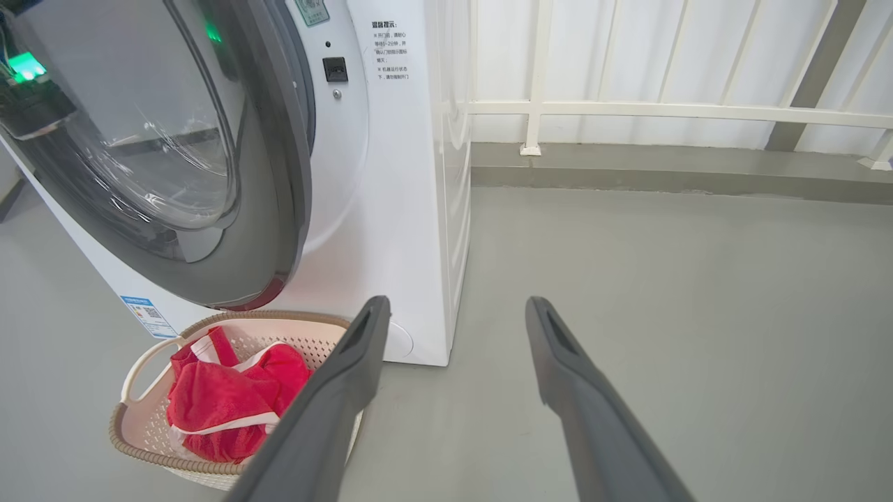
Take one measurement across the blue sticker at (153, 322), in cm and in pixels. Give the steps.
Real size ≈ 10.5 cm
Endpoints: (133, 297), (167, 338)
Apparent size = √((167 - 133)² + (338 - 297)²) = 53 px
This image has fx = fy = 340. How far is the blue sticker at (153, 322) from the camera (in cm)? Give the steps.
Distance = focal length × real size / apparent size = 340 × 10.5 / 53 = 67.4 cm
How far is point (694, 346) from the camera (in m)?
0.638
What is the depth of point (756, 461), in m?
0.474
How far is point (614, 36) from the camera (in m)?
1.013
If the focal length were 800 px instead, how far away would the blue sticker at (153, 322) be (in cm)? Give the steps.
Distance = focal length × real size / apparent size = 800 × 10.5 / 53 = 158.5 cm
